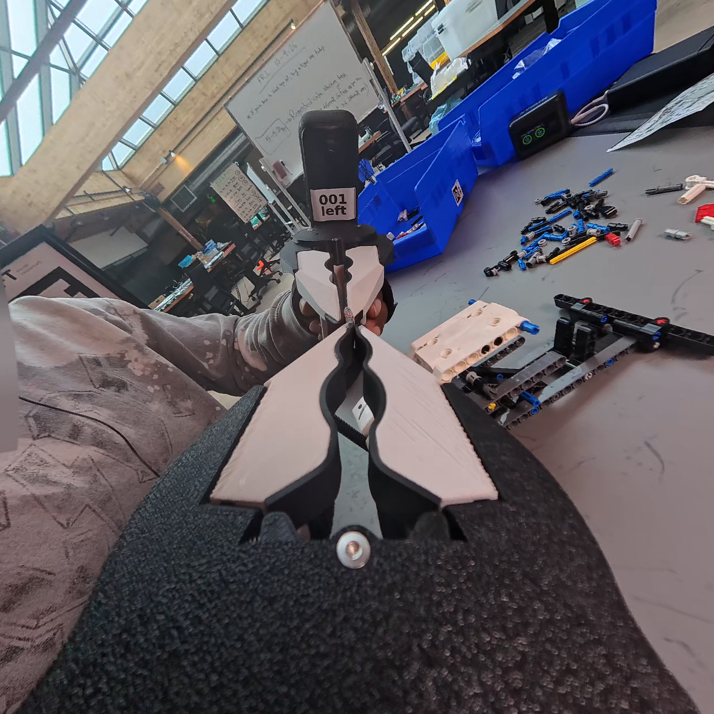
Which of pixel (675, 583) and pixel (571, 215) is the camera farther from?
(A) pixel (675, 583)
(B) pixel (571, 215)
B
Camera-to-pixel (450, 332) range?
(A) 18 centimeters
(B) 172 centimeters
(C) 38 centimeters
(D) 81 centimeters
A
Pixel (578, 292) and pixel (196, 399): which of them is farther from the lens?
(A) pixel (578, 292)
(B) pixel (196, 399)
B
